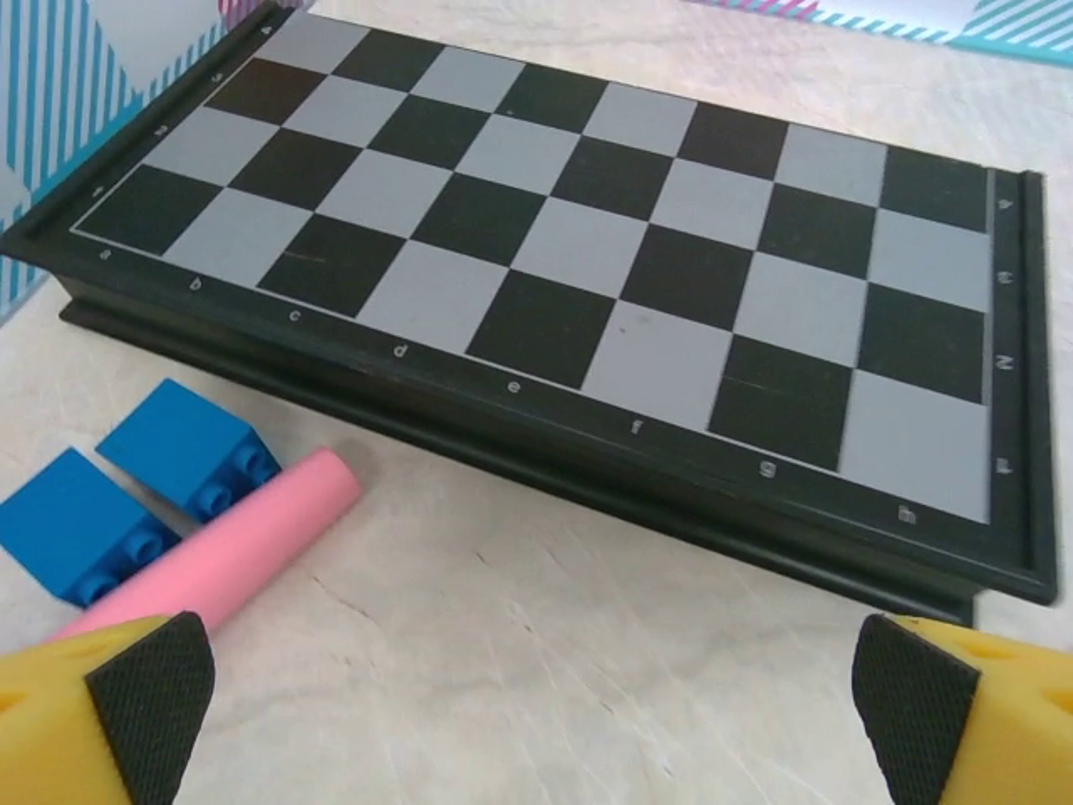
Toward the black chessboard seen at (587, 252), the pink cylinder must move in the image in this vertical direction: up.
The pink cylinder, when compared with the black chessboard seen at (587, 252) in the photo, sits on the left.
